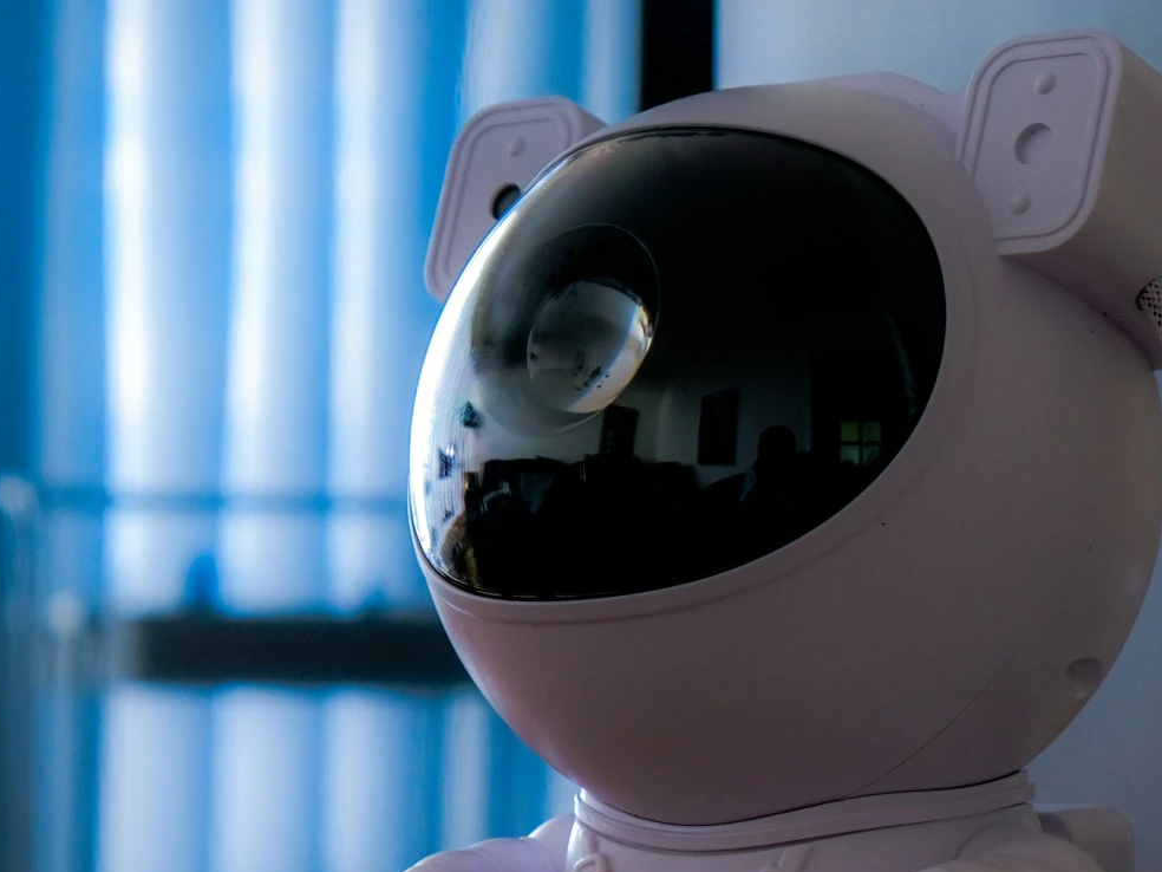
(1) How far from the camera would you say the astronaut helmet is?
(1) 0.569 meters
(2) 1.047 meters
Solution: 1
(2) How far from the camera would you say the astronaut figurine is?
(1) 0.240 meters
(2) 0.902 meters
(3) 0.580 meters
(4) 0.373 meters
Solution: 3
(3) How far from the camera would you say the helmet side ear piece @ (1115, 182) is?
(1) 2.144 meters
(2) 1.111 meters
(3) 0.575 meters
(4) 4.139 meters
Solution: 3
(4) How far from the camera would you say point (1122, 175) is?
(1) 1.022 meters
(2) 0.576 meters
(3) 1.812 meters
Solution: 2
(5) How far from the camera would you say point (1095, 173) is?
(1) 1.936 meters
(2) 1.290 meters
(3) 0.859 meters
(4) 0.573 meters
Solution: 4
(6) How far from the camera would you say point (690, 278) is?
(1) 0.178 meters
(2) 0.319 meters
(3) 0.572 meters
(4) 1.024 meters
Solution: 3
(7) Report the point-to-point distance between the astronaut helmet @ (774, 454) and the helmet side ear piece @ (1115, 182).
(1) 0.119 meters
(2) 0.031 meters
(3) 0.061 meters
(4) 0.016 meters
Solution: 3
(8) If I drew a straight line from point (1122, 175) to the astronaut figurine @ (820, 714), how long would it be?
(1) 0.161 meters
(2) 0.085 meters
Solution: 2
